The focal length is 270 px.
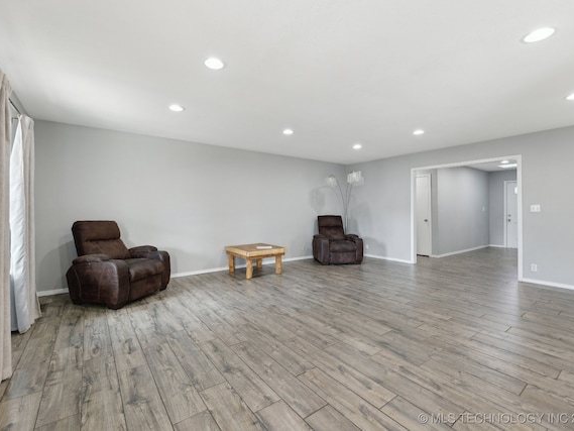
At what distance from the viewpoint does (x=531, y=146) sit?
444 centimetres

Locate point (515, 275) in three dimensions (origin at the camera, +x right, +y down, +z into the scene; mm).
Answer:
(4089, 1065, 4932)

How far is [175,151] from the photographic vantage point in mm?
4688

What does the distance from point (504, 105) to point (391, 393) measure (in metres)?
3.46

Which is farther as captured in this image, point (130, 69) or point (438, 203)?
point (438, 203)

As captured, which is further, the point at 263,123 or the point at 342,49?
the point at 263,123

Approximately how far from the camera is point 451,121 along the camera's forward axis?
3848mm

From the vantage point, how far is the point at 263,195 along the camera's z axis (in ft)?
19.0

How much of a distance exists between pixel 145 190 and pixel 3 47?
100 inches

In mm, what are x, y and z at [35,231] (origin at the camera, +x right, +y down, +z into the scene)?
(-3506, 224, 3609)

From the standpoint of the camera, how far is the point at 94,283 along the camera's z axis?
3136mm

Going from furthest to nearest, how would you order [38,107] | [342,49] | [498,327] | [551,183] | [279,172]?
[279,172]
[551,183]
[38,107]
[498,327]
[342,49]

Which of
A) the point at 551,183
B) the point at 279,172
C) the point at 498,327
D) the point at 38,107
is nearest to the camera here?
the point at 498,327

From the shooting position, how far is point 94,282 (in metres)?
3.14

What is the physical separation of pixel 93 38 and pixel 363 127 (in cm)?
341

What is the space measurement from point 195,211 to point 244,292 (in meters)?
1.92

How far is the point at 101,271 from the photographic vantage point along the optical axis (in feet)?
10.2

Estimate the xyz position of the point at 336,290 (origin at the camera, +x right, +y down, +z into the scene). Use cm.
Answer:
(72, 110, 398)

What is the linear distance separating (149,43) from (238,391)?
8.40 feet

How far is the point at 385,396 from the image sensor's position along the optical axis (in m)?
1.70

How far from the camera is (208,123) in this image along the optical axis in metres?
3.86

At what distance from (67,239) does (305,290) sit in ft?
11.7

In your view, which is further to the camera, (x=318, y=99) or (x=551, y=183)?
(x=551, y=183)
